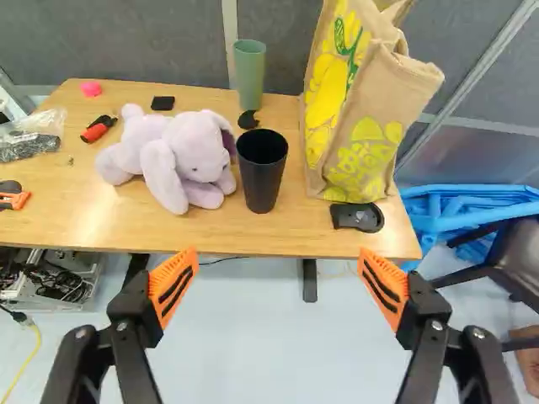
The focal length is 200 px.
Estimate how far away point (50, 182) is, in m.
0.45
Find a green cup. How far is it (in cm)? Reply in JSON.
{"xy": [251, 72], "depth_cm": 55.0}
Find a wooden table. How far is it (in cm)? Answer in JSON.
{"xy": [278, 237], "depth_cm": 42.8}
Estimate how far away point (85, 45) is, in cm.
63.8
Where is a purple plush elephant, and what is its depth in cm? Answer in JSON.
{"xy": [172, 156], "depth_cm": 32.8}
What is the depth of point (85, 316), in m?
0.88
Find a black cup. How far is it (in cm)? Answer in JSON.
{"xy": [262, 168], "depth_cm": 31.7}
